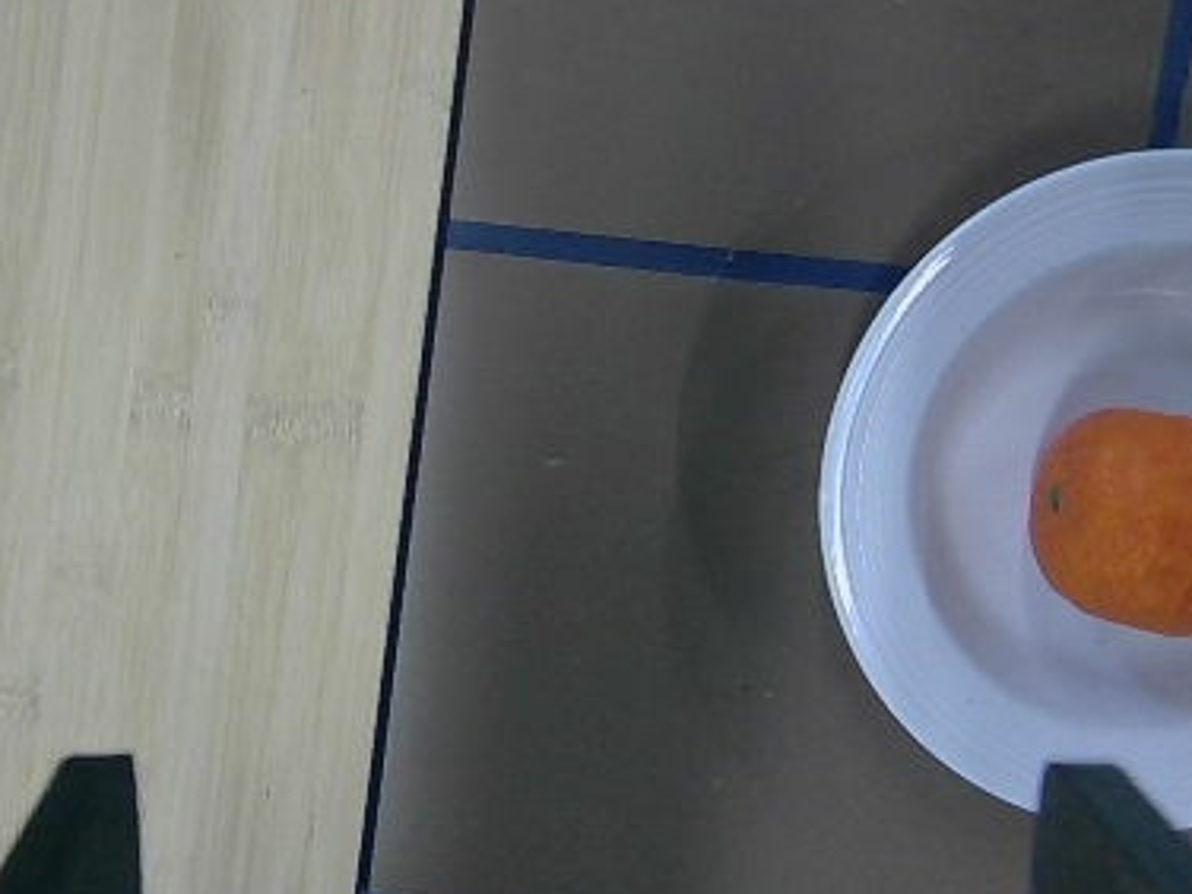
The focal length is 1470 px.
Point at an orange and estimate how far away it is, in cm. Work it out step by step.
Location: (1165, 521)
Opposite edges: (1142, 629), (1185, 415)
Apparent span = sqrt((1185 - 1142)**2 + (629 - 415)**2) = 218 px
Real span ~ 6.7 cm
Distance = focal length * real span / apparent span = 1470 * 6.7 / 218 = 45.2 cm
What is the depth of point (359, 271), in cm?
49.2
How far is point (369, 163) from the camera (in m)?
0.488
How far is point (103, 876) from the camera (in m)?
0.134
